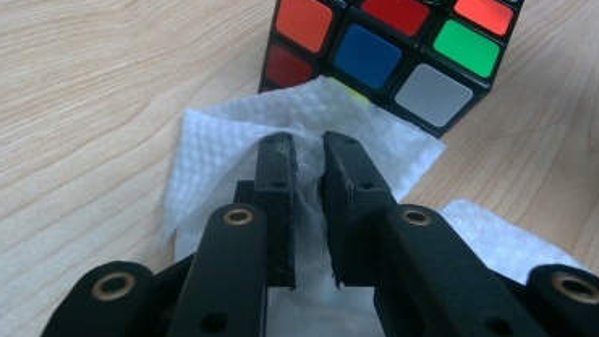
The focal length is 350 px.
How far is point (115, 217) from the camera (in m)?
0.104
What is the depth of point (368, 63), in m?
0.098
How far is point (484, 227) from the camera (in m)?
0.117
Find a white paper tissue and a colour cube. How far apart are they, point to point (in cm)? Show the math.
White paper tissue: at (322, 315), depth ≈ 8.5 cm
Colour cube: at (394, 25), depth ≈ 8.6 cm
Offset in the image plane ≈ 7.3 cm
Depth offset = 8.6 - 8.5 = 0.1 cm
Straight-line distance = √(offset in the image plane² + depth offset²) = √(7.3² + 0.1²) = 7.3 cm
